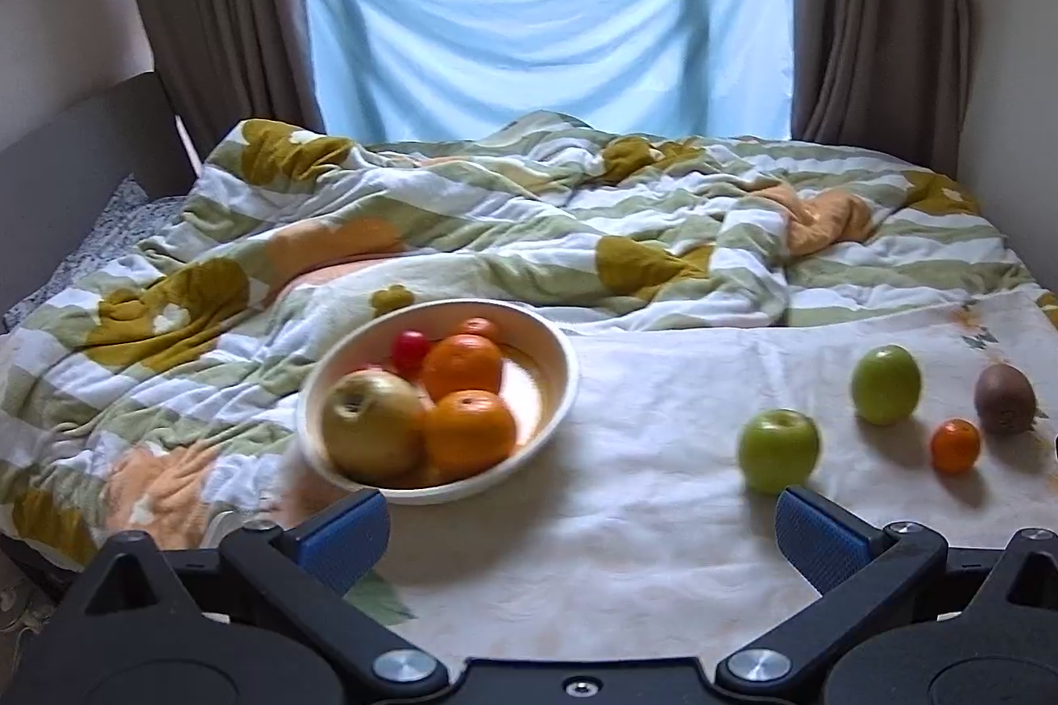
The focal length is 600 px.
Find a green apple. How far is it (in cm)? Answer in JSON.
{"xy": [781, 441], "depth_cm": 31.8}
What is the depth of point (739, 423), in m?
0.39
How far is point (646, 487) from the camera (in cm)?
35.0
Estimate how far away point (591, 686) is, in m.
0.06
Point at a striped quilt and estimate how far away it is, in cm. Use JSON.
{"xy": [140, 402], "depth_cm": 69.4}
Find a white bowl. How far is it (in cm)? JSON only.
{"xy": [539, 387], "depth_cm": 41.3}
